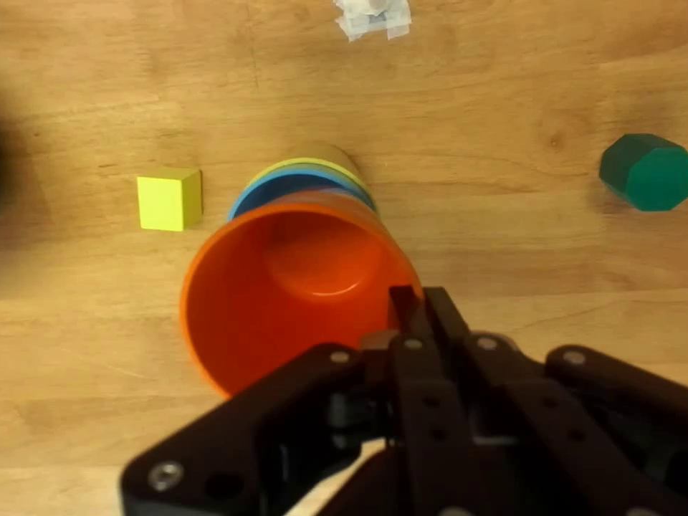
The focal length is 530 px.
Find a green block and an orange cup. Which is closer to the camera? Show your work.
Green block: pixel (648, 167), depth ≈ 29.2 cm
Orange cup: pixel (294, 271), depth ≈ 23.7 cm
Comparison: 23.7 < 29.2
Closer: orange cup
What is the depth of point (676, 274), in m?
0.359
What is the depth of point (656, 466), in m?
0.104
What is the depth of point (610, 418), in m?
0.110
